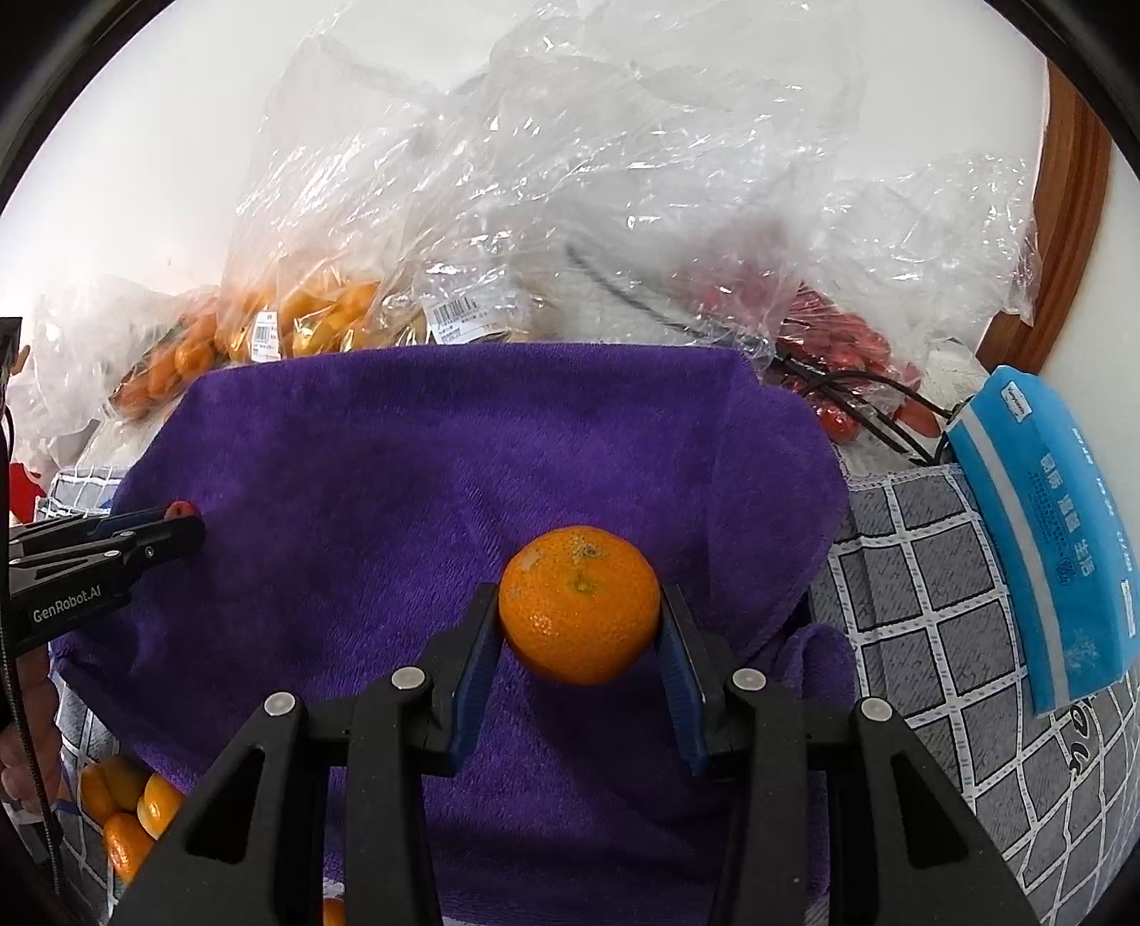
> Moving the towel at (358, 490) horizontally to reach the orange at (579, 596): right or left? Format: JSON
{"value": "right"}
> Based on the image, is the orange at (579, 596) less than 2 cm across? Format: JSON
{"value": false}
> Which way, closer to the camera or farther from it, must the towel at (358, 490) be carried to arrive at the orange at (579, 596)? Format: JSON
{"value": "closer"}
